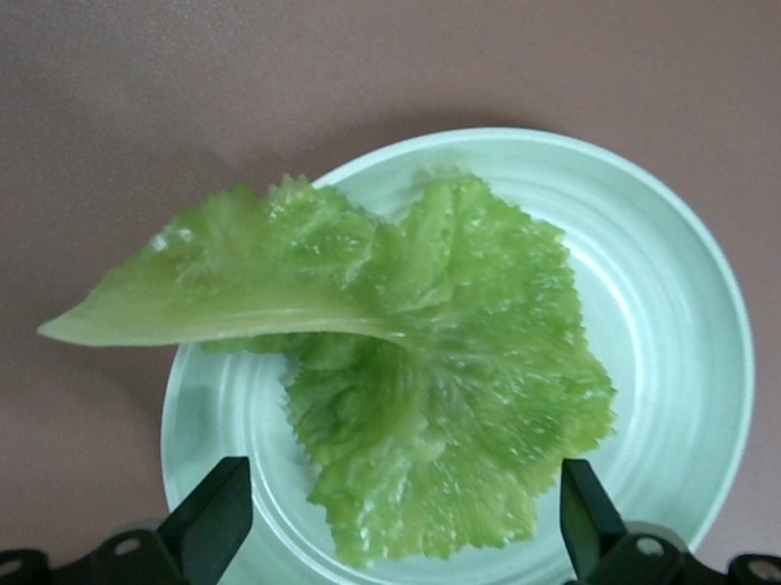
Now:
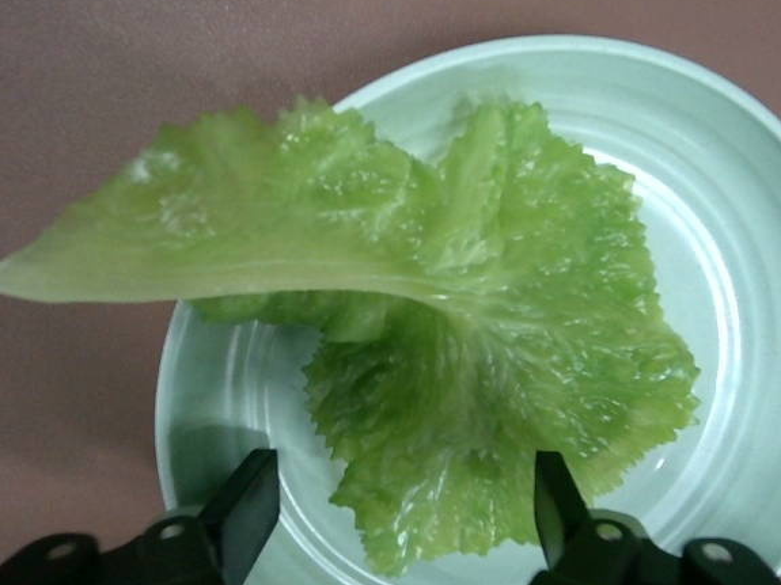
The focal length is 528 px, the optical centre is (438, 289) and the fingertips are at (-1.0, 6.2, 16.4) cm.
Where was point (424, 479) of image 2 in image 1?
[383, 484]
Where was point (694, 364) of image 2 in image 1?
[612, 386]
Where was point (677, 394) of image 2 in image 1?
[597, 410]
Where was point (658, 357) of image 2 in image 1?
[581, 381]
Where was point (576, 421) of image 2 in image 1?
[516, 434]
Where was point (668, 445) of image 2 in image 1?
[592, 452]
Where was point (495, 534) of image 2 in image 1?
[455, 539]
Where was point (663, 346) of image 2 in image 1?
[585, 373]
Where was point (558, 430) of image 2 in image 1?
[502, 442]
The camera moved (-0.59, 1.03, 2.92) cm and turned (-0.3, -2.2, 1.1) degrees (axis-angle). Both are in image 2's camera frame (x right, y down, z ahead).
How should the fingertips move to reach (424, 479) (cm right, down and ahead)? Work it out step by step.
Match in image 1: (383, 484)
Lens distortion: small
Without the rotation = (383, 484) rotated by (0.3, 2.2, -1.1) degrees = (407, 481)
Parallax in x = 407 - 424 = -17 px
Pixels from centre = 407 - 438 = -31 px
Depth = (focal length · move right - pixels from centre · move ahead) / parallax = (528 · (-0.59) - (-31) · 2.92) / (-17) = (-311.52 - (-90.52)) / (-17) = -221 / (-17) = 13.0 cm
Right of the camera = (x - centre x) · depth / focal length = (424 - 438) · 13.0 / 528 = -0.3 cm
Down from the camera = (y - centre y) · depth / focal length = (479 - 289) · 13.0 / 528 = 4.7 cm
From the fingertips = (right, down, depth) - fingertips = (-0.3, 4.7, 13.0) - (-1.0, 6.2, 16.4) = (0.7, -1.5, -3.4) cm
Would the fingertips close on that exact spot? maybe
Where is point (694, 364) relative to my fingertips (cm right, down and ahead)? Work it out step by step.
Match in image 1: (612, 386)
Lens distortion: small
Without the rotation = (612, 386) rotated by (0.3, 2.2, -1.1) degrees = (636, 381)
Parallax in x = 636 - 694 = -58 px
Pixels from centre = 636 - 438 = 198 px
Depth = (focal length · move right - pixels from centre · move ahead) / parallax = (528 · (-0.59) - 198 · 2.92) / (-58) = (-311.52 - 578.16) / (-58) = -889.68 / (-58) = 15.3 cm
Right of the camera = (x - centre x) · depth / focal length = (694 - 438) · 15.3 / 528 = 7.4 cm
Down from the camera = (y - centre y) · depth / focal length = (364 - 289) · 15.3 / 528 = 2.2 cm
From the fingertips = (right, down, depth) - fingertips = (7.4, 2.2, 15.3) - (-1.0, 6.2, 16.4) = (8.4, -4.0, -1.1) cm
Would the fingertips close on that exact spot? no
